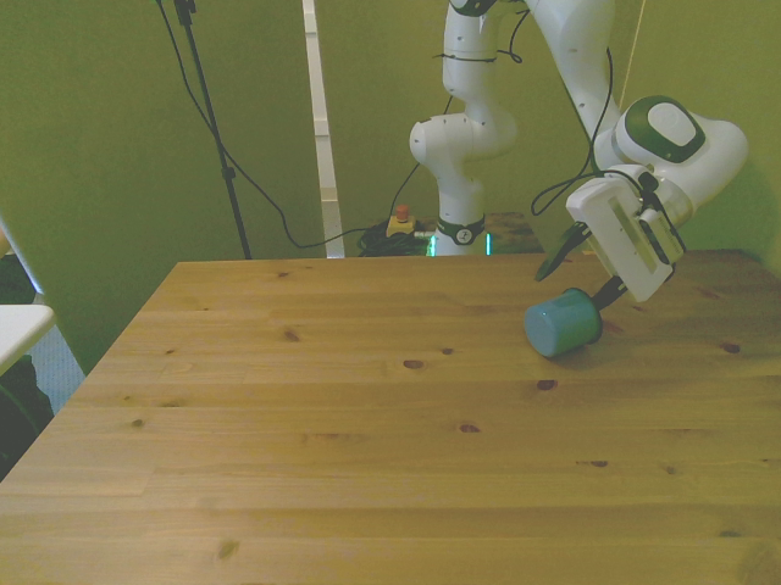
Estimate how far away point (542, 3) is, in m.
0.730
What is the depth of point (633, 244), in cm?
68.3
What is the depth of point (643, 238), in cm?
68.7
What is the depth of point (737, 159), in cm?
66.2
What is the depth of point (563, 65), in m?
0.776
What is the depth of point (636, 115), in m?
0.673
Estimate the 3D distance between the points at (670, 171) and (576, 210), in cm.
14.2
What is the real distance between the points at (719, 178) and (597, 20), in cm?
29.2
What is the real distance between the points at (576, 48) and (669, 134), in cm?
20.7
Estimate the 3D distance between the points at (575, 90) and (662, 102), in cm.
16.7
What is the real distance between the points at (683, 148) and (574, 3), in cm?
26.5
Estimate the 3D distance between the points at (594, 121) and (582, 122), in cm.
2.1
